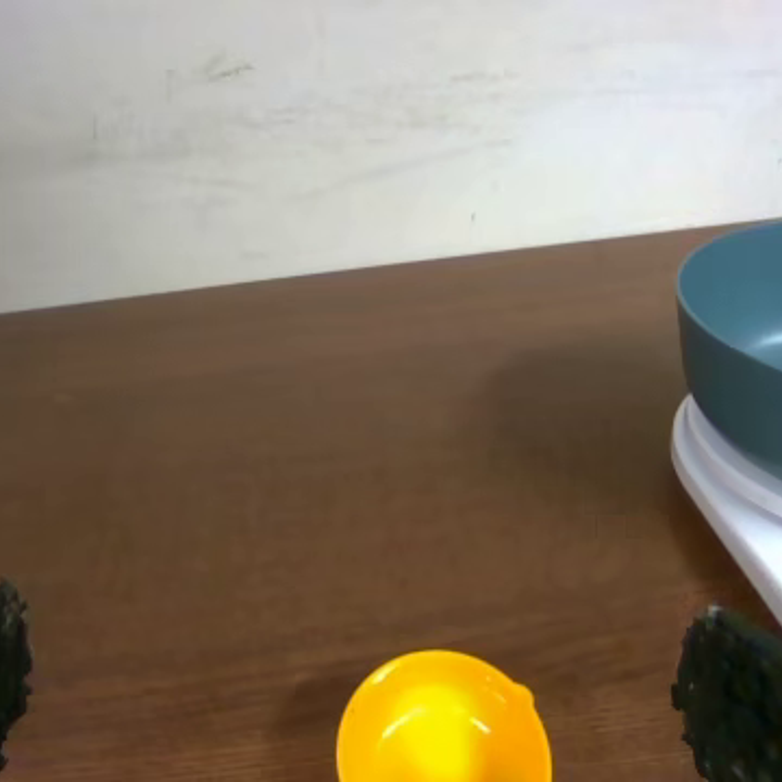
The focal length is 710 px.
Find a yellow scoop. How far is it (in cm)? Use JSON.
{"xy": [439, 724], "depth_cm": 23.5}
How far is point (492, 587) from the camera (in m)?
0.304
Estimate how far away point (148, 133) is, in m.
0.547
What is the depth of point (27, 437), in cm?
43.9
